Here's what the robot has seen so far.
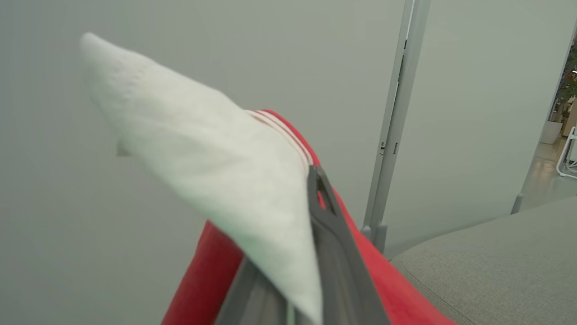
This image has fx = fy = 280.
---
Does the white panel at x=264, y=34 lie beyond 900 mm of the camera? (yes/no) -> no
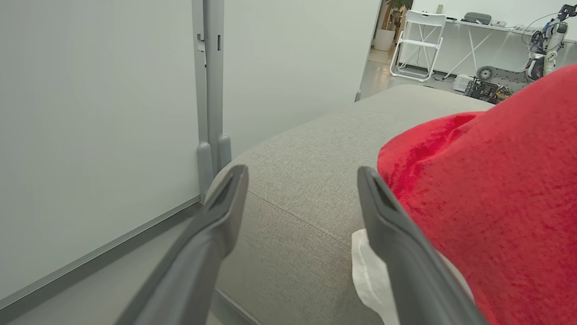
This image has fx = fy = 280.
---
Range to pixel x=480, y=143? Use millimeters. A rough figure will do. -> 178
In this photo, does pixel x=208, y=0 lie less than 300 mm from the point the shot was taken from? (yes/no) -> no
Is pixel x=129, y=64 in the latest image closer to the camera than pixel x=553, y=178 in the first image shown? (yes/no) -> yes
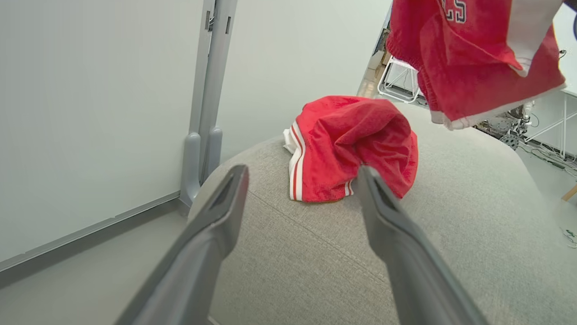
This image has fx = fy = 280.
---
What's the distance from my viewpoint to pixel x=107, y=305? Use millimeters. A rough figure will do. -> 483
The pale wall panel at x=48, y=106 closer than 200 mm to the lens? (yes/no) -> no
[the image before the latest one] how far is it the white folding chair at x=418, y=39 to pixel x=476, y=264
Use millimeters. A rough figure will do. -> 4026
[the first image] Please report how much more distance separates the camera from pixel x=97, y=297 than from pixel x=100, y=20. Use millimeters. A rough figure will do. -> 132
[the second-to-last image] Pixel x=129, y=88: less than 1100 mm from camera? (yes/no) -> yes
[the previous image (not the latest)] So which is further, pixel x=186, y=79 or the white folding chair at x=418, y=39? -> white folding chair at x=418, y=39
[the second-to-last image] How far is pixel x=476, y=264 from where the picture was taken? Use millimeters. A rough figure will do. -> 168
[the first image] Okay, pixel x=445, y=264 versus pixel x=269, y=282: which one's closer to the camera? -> pixel x=269, y=282
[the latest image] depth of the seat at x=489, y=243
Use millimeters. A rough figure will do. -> 323
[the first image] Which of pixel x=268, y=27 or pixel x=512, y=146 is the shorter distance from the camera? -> pixel x=268, y=27
